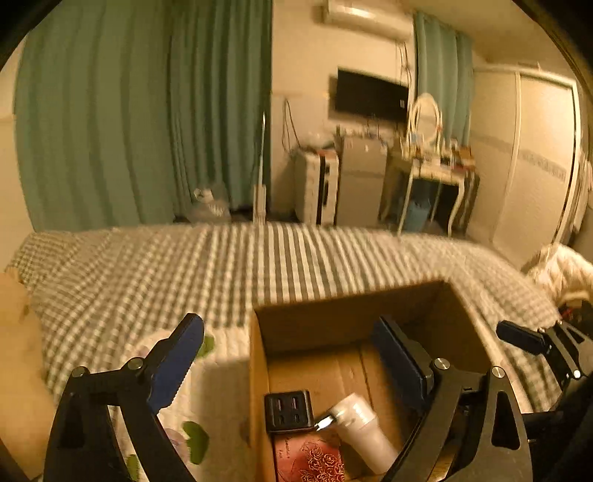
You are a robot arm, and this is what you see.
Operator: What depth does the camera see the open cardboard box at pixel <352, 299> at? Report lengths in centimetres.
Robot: 20.6 cm.
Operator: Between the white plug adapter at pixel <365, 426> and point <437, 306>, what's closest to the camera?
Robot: The white plug adapter at pixel <365, 426>.
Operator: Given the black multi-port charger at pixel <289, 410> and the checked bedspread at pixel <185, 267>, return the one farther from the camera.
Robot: The checked bedspread.
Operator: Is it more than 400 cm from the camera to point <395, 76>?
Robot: Nope.
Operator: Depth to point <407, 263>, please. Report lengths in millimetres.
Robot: 402 mm.
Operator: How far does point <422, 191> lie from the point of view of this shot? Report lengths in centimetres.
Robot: 202.0 cm.
